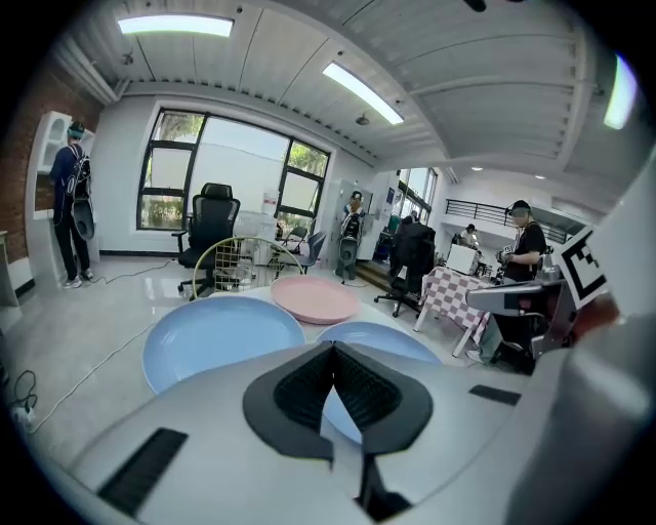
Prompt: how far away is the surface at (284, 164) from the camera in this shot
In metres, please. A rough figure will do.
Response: roughly 2.7 m

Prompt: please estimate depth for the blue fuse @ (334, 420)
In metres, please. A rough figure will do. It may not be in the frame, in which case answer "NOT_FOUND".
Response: NOT_FOUND

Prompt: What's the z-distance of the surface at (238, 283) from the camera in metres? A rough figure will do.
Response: roughly 1.7 m

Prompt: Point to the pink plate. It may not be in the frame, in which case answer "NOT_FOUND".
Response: (313, 298)

